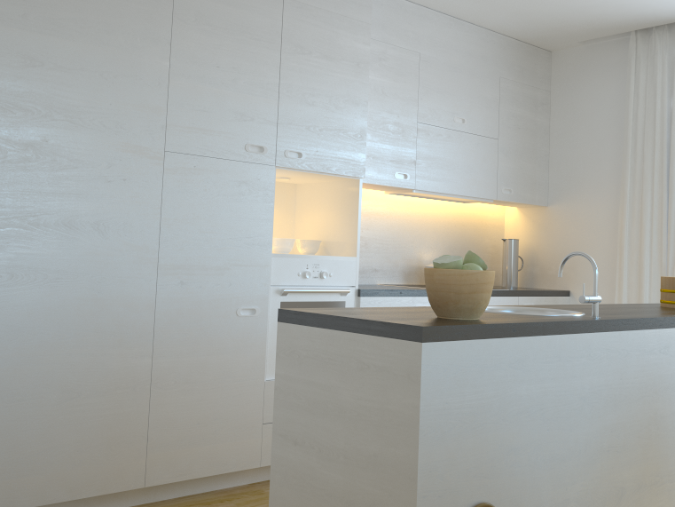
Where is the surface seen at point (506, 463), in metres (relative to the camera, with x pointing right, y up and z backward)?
(0.46, -0.57, -2.17)

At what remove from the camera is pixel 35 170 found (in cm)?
310

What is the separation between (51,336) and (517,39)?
3.77 meters

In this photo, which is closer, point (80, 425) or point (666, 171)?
point (80, 425)

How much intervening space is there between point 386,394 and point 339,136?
2.31 metres

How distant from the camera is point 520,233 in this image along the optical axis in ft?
19.3

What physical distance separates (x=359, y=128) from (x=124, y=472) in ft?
6.75

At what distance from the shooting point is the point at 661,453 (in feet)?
8.98

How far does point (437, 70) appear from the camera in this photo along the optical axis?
4899 mm

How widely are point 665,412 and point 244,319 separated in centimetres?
189

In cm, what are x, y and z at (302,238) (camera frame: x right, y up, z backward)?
(-20, 9, -461)

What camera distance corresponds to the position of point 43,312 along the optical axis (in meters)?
3.14

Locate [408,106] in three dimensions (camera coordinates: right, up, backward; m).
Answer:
(0.43, 0.90, -4.73)

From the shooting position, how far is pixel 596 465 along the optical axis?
247cm

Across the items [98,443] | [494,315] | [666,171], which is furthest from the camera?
[666,171]

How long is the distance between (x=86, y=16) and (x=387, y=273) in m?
2.64

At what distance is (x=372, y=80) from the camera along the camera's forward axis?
4540 millimetres

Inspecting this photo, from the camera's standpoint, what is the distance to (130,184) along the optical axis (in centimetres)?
336

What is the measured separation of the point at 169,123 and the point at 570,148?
10.5 ft

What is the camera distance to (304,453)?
2277 mm

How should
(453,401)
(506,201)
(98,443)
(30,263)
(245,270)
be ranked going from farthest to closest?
1. (506,201)
2. (245,270)
3. (98,443)
4. (30,263)
5. (453,401)

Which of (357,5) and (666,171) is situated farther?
(666,171)

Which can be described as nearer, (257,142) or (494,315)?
(494,315)
